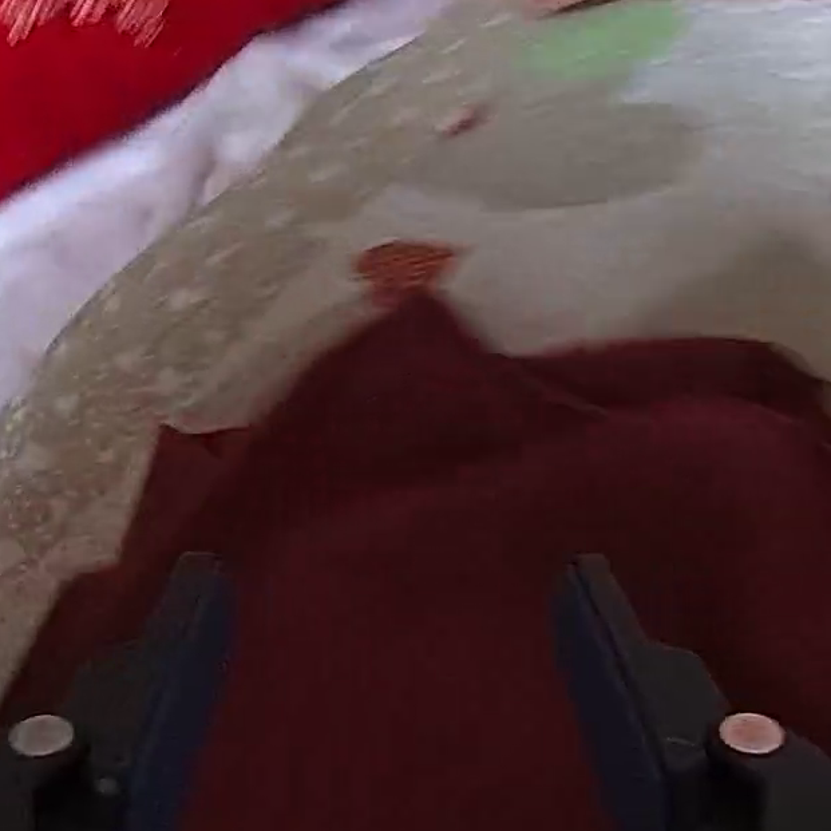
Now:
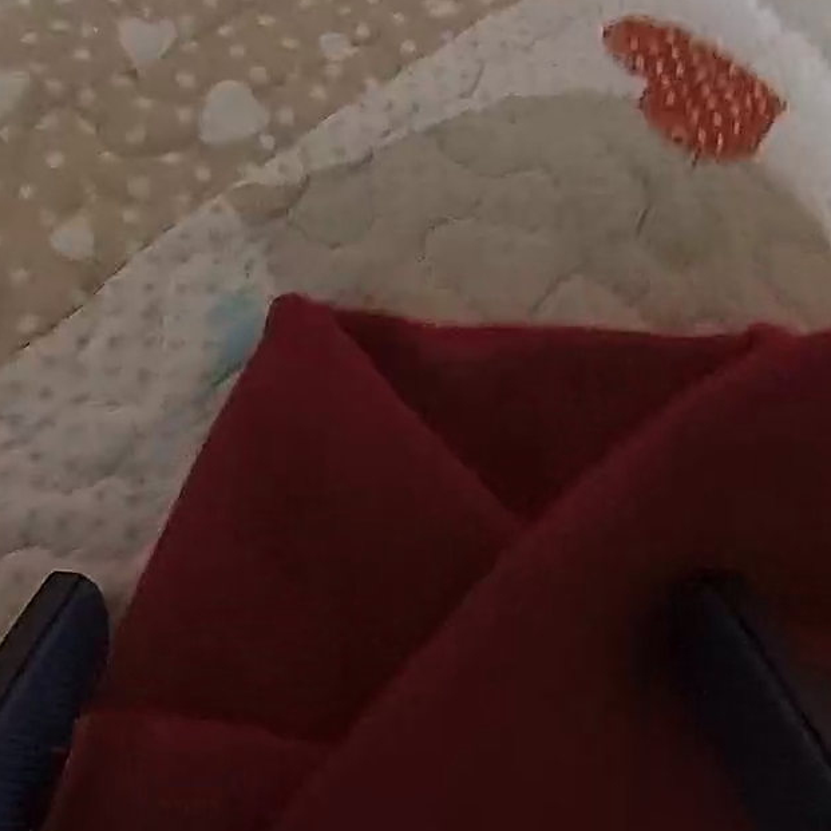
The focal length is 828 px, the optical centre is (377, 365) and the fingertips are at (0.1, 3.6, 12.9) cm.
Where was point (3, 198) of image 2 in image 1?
[78, 448]
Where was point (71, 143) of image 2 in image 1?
[102, 417]
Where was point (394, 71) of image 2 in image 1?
[241, 334]
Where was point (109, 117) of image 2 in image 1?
[117, 401]
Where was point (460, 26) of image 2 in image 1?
[274, 296]
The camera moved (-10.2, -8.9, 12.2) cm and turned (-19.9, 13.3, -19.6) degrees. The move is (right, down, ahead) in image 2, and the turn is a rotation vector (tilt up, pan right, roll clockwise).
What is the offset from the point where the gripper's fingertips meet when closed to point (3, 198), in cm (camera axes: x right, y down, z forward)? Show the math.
Same point in image 1: (78, 448)
Lens distortion: noticeable, but triangulation still works here
Without the rotation = (78, 448) rotated by (19.9, -13.3, 19.6) degrees = (-144, -12)
Parallax in y = -12 - 198 = -210 px
Pixels from centre = -12 - 365 = -377 px
Depth = (focal length · move down - pixels from centre · move ahead) / parallax = (828 · (-8.9) - (-377) · 12.2) / (-210) = (-7369.2 - (-4599.4)) / (-210) = -2769.8 / (-210) = 13.2 cm
Right of the camera ≈ -6.5 cm
Down from the camera ≈ -2.9 cm
From the fingertips = (right, down, depth) - fingertips = (-6.5, -2.9, 13.2) - (0.1, 3.6, 12.9) = (-6.6, -6.5, 0.3) cm
Would the fingertips close on that exact spot? no
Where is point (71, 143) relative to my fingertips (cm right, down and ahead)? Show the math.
Same point in image 1: (102, 417)
Lens distortion: noticeable, but triangulation still works here
Without the rotation = (102, 417) rotated by (19.9, -13.3, 19.6) degrees = (-106, -38)
Parallax in y = -38 - 143 = -181 px
Pixels from centre = -38 - 365 = -403 px
Depth = (focal length · move down - pixels from centre · move ahead) / parallax = (828 · (-8.9) - (-403) · 12.2) / (-181) = (-7369.2 - (-4916.6)) / (-181) = -2452.6 / (-181) = 13.6 cm
Right of the camera ≈ -5.4 cm
Down from the camera ≈ -3.9 cm
From the fingertips = (right, down, depth) - fingertips = (-5.4, -3.9, 13.6) - (0.1, 3.6, 12.9) = (-5.5, -7.5, 0.7) cm
Would the fingertips close on that exact spot? no
